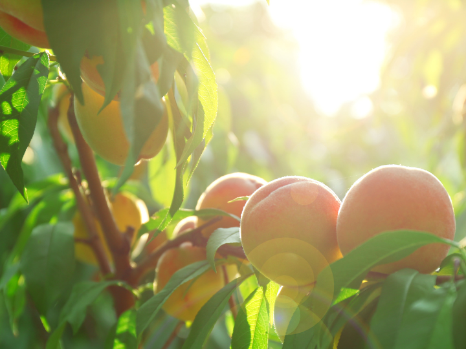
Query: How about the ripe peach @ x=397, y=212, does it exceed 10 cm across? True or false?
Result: False
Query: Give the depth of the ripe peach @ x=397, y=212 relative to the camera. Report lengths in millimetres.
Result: 393 mm
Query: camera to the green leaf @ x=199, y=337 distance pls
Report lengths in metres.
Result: 0.404 m
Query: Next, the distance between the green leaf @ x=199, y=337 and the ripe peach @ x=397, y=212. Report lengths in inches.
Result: 5.8 in
